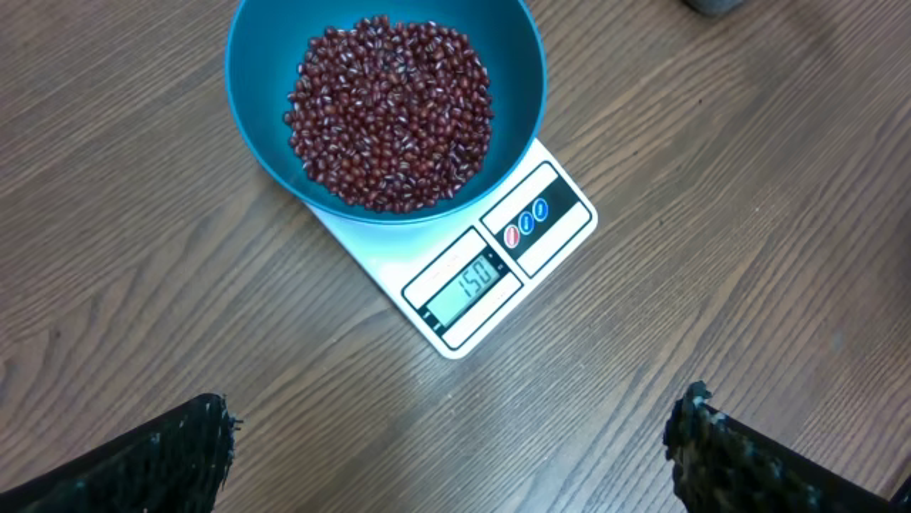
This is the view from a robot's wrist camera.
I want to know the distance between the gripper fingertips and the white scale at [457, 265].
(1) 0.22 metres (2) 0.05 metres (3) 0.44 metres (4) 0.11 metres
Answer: 1
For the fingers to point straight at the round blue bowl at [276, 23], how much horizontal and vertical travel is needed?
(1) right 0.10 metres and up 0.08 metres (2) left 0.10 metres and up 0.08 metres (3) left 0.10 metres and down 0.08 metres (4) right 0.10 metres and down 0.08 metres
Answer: 2
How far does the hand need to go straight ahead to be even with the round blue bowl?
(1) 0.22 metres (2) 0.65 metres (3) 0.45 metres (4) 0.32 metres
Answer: 1
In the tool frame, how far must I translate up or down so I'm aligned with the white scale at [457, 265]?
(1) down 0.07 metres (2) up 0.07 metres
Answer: 1
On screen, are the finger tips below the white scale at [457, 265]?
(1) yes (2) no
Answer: 1
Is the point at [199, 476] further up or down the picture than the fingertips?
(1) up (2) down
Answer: 2
